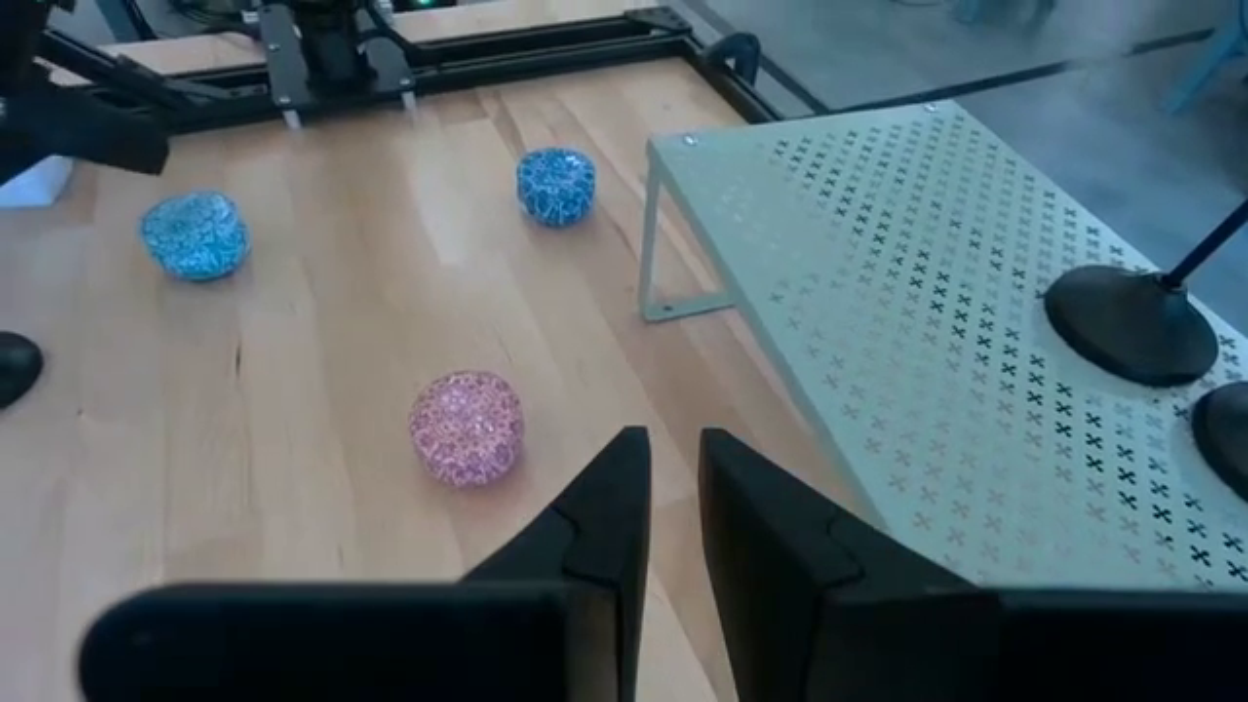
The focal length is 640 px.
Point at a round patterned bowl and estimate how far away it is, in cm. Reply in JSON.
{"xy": [556, 174], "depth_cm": 49.5}
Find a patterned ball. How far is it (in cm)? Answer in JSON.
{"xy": [465, 422], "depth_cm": 34.7}
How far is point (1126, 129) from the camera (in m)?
2.346
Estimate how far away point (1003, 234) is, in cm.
32.8
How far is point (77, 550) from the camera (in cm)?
32.7
